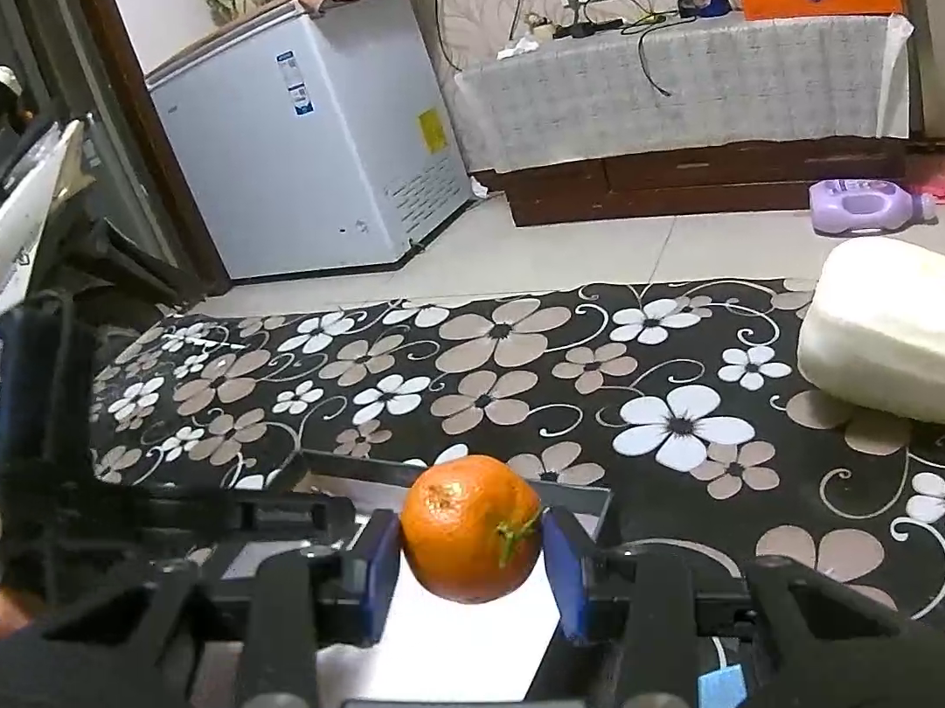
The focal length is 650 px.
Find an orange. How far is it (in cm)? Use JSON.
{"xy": [469, 516], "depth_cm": 13.2}
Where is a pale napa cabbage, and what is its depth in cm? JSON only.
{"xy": [906, 330], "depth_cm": 24.6}
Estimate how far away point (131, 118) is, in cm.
200.8
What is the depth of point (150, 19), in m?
1.939
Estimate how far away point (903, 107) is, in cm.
120.2
